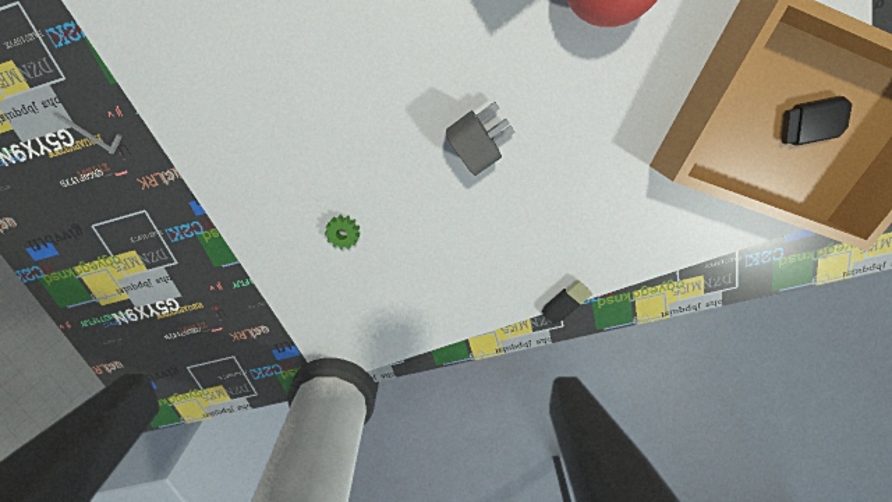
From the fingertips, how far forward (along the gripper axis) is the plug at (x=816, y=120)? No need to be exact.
272 millimeters.
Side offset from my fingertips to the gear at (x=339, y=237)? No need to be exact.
70 millimeters to the left.
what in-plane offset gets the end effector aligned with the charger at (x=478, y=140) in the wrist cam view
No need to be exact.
47 millimeters to the right, then 6 millimeters up.
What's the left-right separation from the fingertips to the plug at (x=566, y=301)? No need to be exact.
135 millimeters to the right.
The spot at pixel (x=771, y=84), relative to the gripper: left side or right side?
Right.
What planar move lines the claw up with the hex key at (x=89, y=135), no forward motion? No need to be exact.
262 millimeters to the left, then 1 millimeter up.
